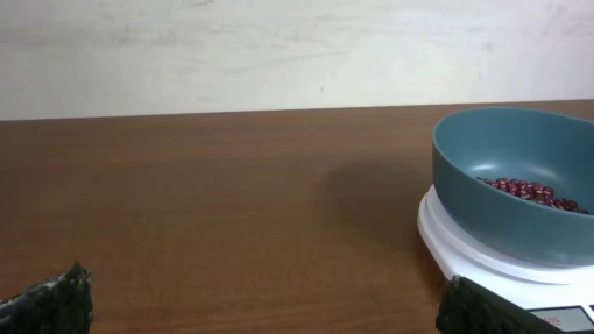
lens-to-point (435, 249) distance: 331 mm.
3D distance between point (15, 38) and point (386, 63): 559 mm.
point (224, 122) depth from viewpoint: 582 mm.
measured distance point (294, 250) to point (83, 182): 271 mm.
